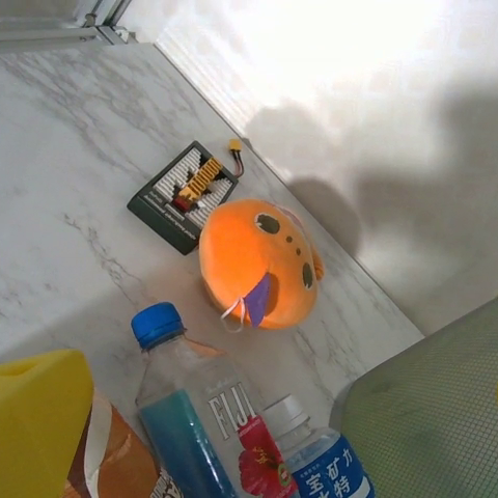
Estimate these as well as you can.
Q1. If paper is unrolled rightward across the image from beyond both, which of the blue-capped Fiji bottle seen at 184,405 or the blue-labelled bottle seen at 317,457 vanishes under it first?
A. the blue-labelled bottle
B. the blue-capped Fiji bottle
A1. B. the blue-capped Fiji bottle

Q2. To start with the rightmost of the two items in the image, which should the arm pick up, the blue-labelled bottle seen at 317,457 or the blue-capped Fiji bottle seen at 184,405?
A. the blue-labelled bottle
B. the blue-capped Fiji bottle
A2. A. the blue-labelled bottle

